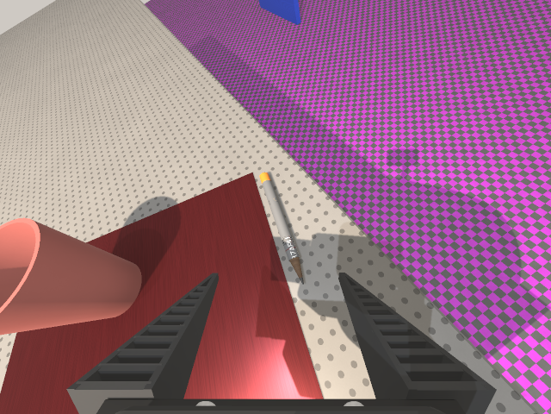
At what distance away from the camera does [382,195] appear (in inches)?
40.01

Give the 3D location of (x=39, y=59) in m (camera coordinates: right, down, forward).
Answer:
(-0.618, -0.386, 0.568)

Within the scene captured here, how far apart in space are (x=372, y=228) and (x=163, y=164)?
91.4 centimetres

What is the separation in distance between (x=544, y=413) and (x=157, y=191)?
45.19 inches

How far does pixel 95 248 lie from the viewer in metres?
0.17

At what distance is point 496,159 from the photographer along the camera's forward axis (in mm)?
953

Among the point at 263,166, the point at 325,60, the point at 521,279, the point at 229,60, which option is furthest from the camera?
the point at 229,60

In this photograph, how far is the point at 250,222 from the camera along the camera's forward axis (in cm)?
19.3

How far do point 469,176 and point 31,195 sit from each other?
4.470 ft

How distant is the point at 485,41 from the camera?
4.102 feet

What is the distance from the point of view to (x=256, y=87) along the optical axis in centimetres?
161.9

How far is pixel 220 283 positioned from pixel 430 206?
1048 mm

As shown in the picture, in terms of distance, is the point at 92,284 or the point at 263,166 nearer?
the point at 92,284

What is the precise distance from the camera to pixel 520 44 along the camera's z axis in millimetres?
1182

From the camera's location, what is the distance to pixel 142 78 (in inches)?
14.55

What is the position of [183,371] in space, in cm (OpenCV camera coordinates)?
(-3.2, 5.6, 7.5)

